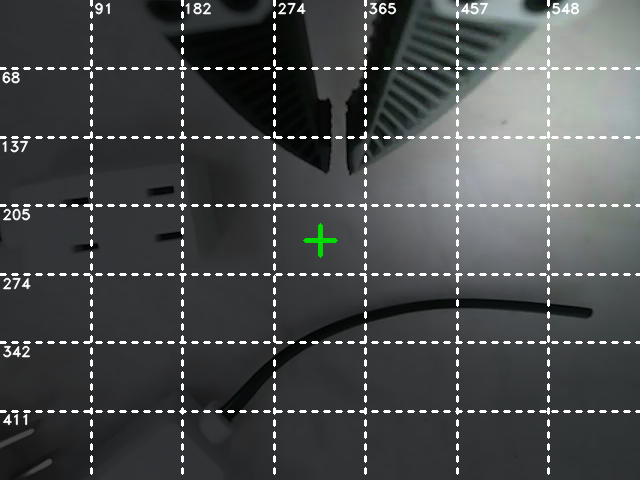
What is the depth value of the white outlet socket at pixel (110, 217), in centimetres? 13.4 cm.
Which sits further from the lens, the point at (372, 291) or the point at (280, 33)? The point at (372, 291).
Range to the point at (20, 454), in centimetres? 15.2 cm.
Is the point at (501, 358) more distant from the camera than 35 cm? No.
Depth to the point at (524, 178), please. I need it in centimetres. 16.5 cm.
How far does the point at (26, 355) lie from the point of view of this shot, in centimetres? 14.8 cm.
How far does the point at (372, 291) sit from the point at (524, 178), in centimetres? 6.9 cm.
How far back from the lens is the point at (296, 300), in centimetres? 15.9 cm.
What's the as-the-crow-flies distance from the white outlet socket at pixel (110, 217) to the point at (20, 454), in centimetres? 9.0 cm.
